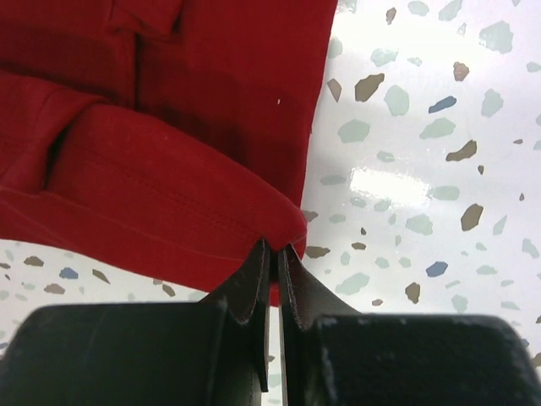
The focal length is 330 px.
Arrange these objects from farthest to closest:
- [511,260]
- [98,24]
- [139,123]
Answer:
[511,260] > [98,24] > [139,123]

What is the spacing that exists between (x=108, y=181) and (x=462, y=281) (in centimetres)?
24.6

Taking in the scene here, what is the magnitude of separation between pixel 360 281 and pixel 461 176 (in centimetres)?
10.4

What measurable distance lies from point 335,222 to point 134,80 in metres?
0.160

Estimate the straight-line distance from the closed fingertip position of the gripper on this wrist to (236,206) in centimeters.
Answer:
2.5

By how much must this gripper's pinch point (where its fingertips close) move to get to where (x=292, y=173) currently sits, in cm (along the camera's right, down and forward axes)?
(1.1, -4.0, 6.7)

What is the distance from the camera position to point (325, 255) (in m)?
0.250

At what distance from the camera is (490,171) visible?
21.0cm

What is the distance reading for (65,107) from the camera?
0.166 meters

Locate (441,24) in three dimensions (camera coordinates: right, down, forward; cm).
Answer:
(9.1, -10.1, 18.2)

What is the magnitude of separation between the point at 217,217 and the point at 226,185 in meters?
0.016

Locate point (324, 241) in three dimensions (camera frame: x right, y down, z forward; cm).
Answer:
(3.5, 2.4, 24.6)

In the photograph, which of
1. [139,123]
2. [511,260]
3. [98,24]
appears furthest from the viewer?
[511,260]

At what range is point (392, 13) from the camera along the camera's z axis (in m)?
0.182

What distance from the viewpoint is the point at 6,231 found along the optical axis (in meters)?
0.260

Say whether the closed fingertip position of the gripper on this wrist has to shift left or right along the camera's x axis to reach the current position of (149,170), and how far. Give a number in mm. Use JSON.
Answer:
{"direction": "left", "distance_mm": 62}

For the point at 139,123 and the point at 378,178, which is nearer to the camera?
the point at 139,123

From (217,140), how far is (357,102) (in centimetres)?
9.1

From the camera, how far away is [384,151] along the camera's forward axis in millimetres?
214

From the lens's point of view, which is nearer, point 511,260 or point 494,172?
point 494,172

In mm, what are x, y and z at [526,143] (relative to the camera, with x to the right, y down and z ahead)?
(152, -40, 201)

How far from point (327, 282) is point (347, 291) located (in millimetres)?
17

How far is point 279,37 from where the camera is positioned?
0.187m

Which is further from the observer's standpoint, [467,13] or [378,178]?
[378,178]

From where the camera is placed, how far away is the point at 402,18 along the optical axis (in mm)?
183

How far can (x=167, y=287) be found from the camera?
28.1 centimetres

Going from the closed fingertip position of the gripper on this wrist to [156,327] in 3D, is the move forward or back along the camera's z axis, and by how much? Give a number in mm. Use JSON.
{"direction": "back", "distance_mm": 117}
